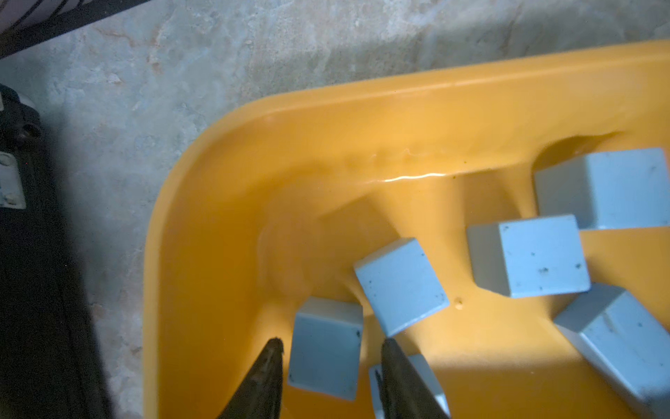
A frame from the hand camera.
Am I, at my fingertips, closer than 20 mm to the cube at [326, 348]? Yes.
